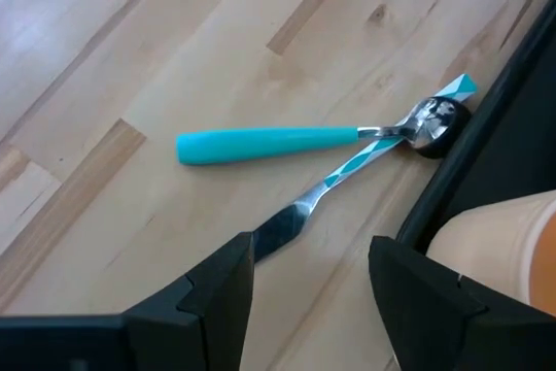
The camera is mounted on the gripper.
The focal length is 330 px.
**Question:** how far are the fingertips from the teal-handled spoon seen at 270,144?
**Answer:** roughly 10.6 cm

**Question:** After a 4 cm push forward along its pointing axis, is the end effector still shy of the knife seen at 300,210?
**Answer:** yes

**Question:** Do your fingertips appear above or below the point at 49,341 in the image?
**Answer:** above

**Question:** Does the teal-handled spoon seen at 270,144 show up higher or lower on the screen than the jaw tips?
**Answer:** higher

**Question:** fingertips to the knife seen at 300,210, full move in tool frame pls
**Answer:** right by 0.1 cm / down by 2.7 cm / forward by 9.1 cm

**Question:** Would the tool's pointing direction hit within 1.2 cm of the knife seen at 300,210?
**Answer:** no

